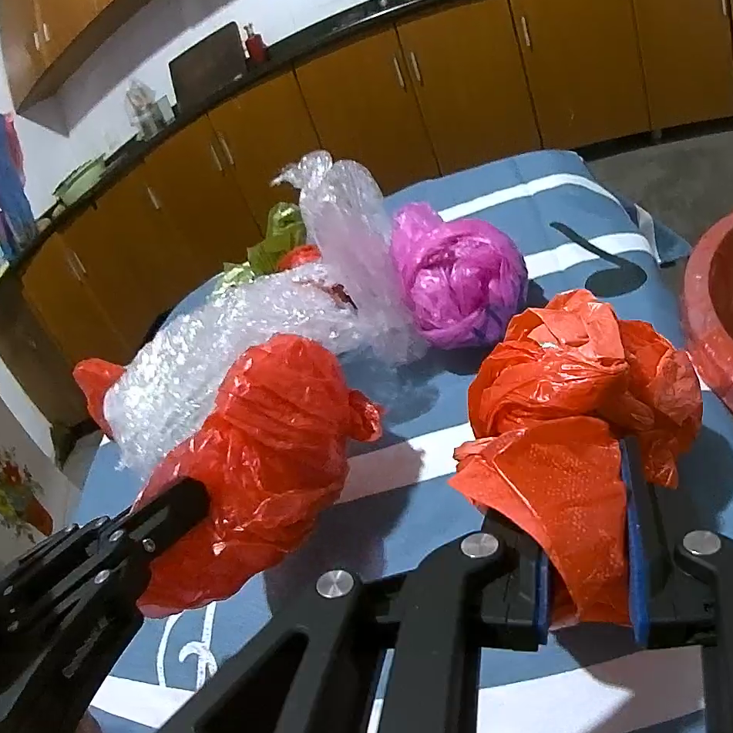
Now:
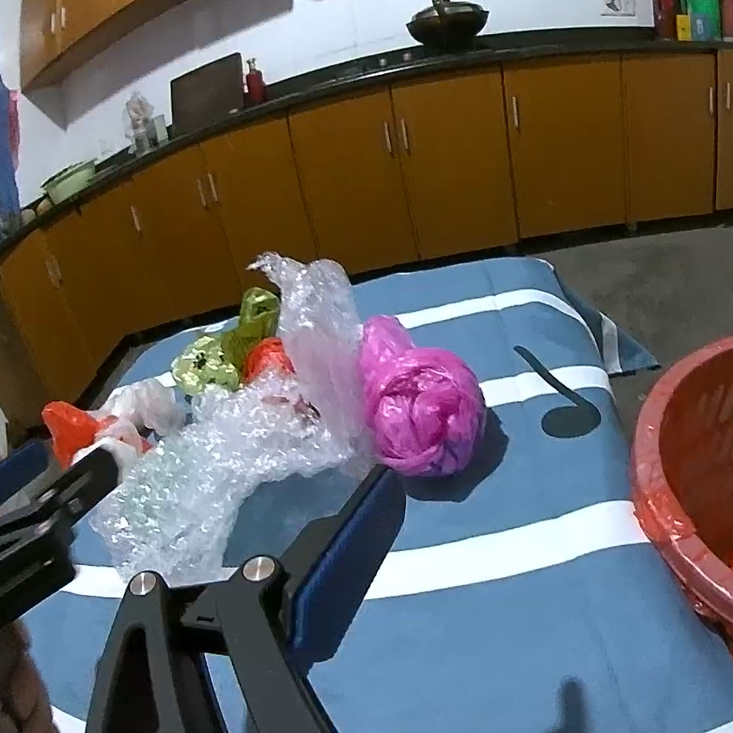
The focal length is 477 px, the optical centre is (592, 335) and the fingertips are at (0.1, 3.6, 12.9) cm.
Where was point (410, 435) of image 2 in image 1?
[450, 303]
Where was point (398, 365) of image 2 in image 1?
[433, 237]
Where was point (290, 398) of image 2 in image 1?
[321, 281]
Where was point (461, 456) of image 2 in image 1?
[504, 321]
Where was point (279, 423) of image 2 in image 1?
[311, 304]
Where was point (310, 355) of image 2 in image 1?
[335, 236]
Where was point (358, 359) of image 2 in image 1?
[390, 246]
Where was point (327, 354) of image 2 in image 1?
[356, 238]
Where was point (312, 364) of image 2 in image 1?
[338, 244]
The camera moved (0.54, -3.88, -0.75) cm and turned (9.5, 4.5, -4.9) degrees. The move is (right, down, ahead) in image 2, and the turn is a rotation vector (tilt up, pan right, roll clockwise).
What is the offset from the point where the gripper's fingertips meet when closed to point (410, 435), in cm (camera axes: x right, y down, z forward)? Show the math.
In image 1: (450, 303)
Lens distortion: too large to triangulate
Estimated depth ≈ 23.9 cm
Right of the camera ≈ -9.8 cm
Down from the camera ≈ 5.4 cm
Offset = (right, down, depth) − fingertips = (-9.8, 5.4, 23.9) − (0.1, 3.6, 12.9) = (-9.9, 1.8, 11.0) cm
If I closed now, would that point be between the fingertips? no
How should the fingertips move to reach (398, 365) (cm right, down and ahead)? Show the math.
In image 1: (433, 237)
Lens distortion: too large to triangulate
Estimated depth ≈ 26.1 cm
Right of the camera ≈ -11.3 cm
Down from the camera ≈ 1.8 cm
Offset = (right, down, depth) − fingertips = (-11.3, 1.8, 26.1) − (0.1, 3.6, 12.9) = (-11.4, -1.8, 13.2) cm
If I closed now, would that point be between the fingertips? no
